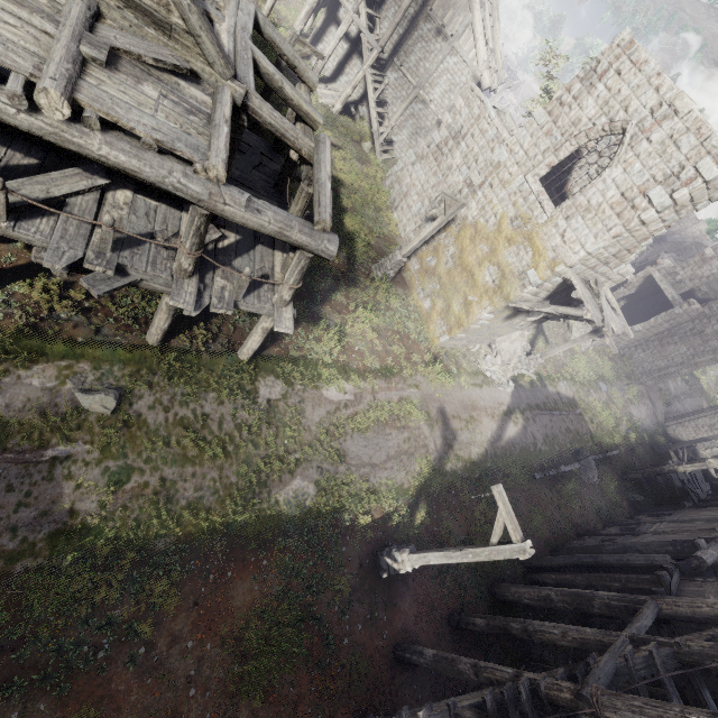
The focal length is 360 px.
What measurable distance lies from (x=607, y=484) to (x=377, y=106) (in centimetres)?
2780

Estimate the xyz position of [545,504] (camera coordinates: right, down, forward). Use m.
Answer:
(8.77, 6.82, 16.86)

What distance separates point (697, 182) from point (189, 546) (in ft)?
55.5

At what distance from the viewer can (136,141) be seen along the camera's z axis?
598 centimetres

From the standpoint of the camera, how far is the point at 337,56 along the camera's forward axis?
24.0 meters

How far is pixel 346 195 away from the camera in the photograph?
1997 cm

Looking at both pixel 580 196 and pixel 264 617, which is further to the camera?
pixel 580 196

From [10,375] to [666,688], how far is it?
14.5 m

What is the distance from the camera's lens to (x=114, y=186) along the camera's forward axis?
8023 millimetres

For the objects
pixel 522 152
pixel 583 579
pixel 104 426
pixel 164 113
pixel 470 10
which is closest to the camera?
pixel 164 113

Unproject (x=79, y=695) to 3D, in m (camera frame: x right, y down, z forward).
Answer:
(-4.91, 5.89, 6.29)

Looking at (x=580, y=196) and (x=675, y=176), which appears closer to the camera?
(x=675, y=176)

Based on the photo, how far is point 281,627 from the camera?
8531 mm

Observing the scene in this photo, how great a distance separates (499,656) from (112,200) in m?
16.8

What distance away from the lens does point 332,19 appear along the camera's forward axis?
907 inches

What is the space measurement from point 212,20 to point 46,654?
13.2 metres

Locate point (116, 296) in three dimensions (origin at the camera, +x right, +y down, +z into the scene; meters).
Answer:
(-6.64, -1.70, 9.82)

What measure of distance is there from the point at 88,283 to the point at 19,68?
338 cm

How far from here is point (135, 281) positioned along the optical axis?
7.66 meters

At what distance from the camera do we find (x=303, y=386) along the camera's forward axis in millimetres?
11914

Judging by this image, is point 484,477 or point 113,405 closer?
point 113,405

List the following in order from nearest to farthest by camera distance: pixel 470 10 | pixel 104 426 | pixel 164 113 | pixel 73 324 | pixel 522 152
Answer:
pixel 164 113
pixel 104 426
pixel 73 324
pixel 522 152
pixel 470 10

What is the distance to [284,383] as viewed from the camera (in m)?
11.5
